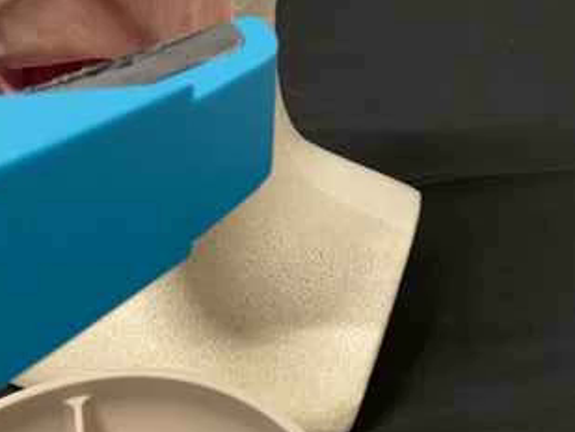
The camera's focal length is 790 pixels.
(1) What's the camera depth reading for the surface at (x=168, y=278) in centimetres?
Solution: 34.7 cm
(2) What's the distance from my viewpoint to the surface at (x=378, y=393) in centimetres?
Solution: 36.8 cm
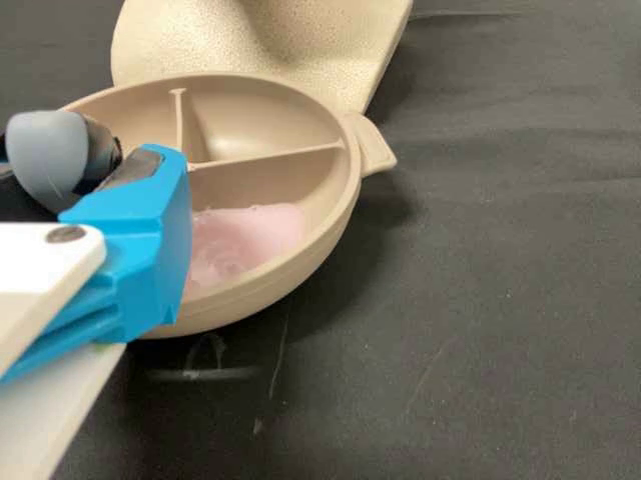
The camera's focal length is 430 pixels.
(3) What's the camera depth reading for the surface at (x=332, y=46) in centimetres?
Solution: 27.7 cm
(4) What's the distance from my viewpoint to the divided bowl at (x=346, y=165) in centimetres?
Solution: 20.8 cm
